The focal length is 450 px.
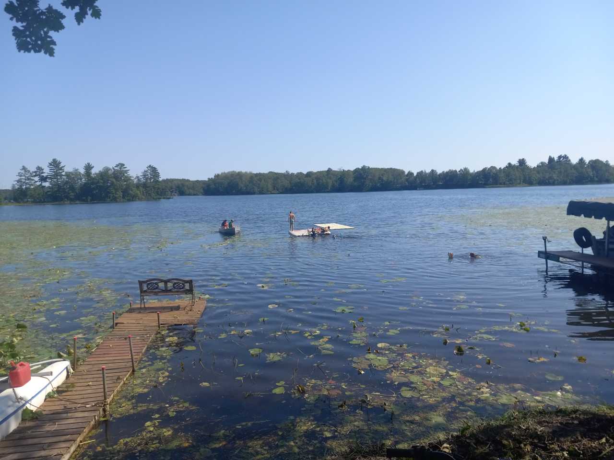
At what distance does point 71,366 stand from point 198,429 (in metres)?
4.23

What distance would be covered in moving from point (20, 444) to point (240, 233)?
3527cm

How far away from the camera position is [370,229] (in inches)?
1740

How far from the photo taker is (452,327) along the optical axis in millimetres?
12859

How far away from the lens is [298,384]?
30.6 ft

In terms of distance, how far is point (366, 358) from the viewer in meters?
10.6

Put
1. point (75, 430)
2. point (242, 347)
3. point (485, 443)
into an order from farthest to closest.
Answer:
point (242, 347) → point (75, 430) → point (485, 443)

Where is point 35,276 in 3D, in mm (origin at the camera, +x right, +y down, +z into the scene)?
(-13744, 2345, 22578)

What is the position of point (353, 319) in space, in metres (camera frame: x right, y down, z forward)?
(1.45, 2.78, 13.77)

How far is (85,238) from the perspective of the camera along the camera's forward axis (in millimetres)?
40500

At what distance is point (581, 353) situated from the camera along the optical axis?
35.8ft

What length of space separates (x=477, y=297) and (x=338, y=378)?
896 centimetres

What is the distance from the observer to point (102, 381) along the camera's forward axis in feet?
28.3

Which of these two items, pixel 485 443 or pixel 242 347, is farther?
pixel 242 347

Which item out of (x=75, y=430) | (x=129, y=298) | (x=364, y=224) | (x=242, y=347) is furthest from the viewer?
(x=364, y=224)

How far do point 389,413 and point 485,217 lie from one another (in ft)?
171

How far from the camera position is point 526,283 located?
18828 mm

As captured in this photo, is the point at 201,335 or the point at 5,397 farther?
the point at 201,335

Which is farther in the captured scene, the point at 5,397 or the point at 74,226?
the point at 74,226

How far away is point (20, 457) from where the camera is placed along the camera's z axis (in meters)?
6.55

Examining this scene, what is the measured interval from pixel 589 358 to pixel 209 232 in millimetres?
37820

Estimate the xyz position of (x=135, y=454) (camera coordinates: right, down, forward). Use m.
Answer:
(-2.66, 3.50, 6.92)

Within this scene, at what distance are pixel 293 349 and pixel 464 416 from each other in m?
4.71
